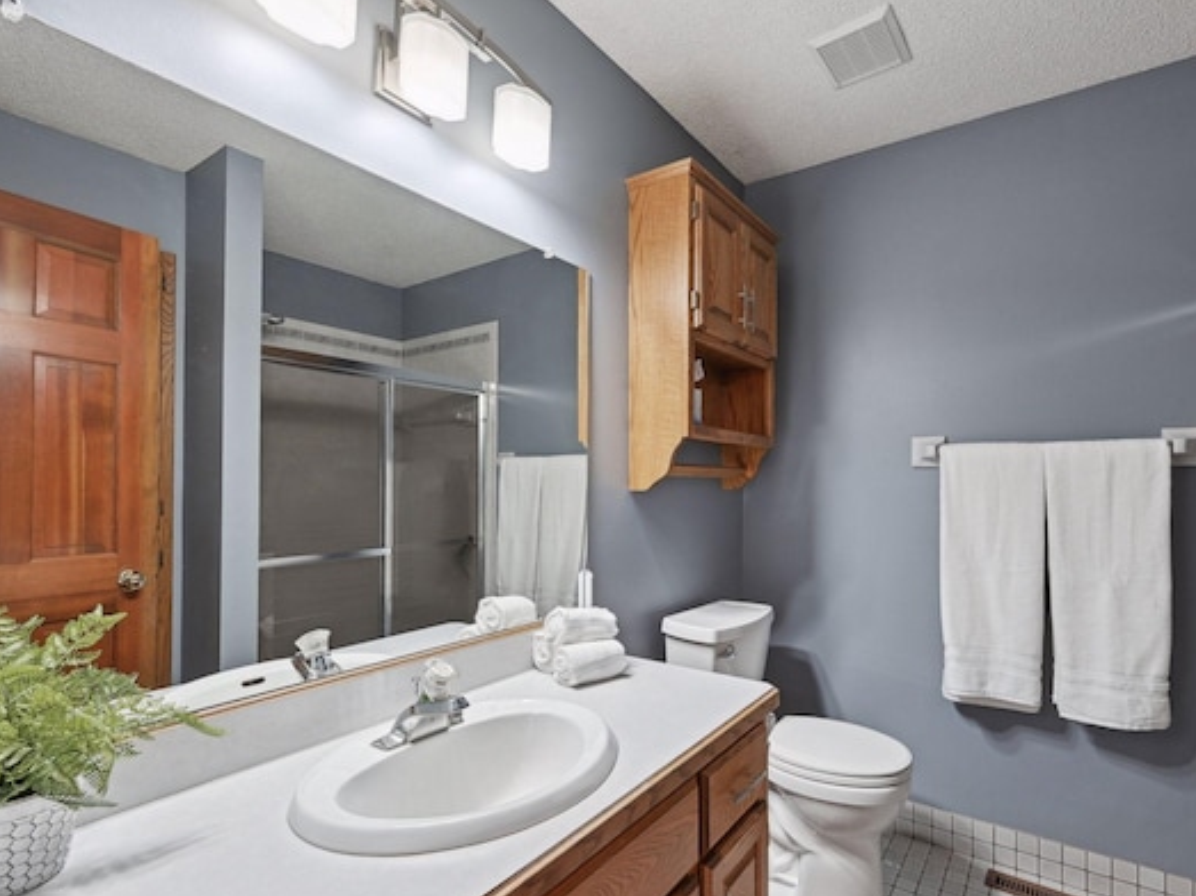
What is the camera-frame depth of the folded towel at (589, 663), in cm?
136.0
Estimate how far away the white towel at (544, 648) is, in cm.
142.5
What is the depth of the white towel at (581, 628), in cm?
141.7
